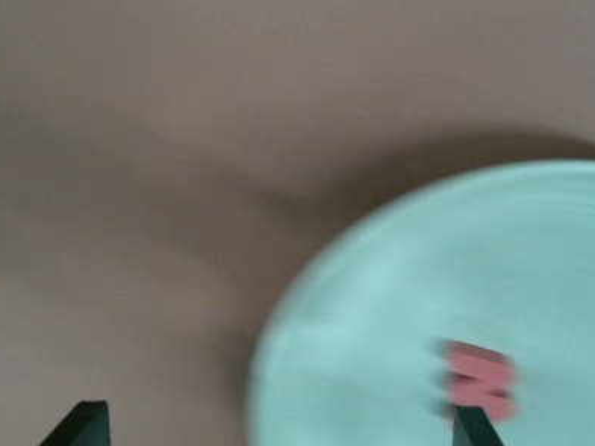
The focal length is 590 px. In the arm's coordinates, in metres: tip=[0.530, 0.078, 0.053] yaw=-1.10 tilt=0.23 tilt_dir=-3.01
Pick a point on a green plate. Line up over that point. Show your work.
Green plate: at (336, 340)
Spot straight below the gripper: (301, 337)
Gap right in the picture ~ 0.012 m
Gap up in the picture ~ -0.005 m
Picture right, in the arm's axes = (cos(yaw), sin(yaw)) = (cos(-1.10), sin(-1.10)) = (0.454, -0.891)
Picture up, in the arm's axes = (-sin(yaw), cos(yaw)) = (0.891, 0.454)
Move = gap right * picture right + gap up * picture up = 0.012 * (0.454, -0.891) + (-0.005) * (0.891, 0.454) = (0.001, -0.013) m
New position = tip + move = (0.530, 0.078) + (0.001, -0.013) = (0.531, 0.065) m
Distance to move = sqrt(0.001**2 + (-0.013)**2) = 0.013 m
Lined up to begin with (within 0.02 m)? 0.013 < 0.02, so yes
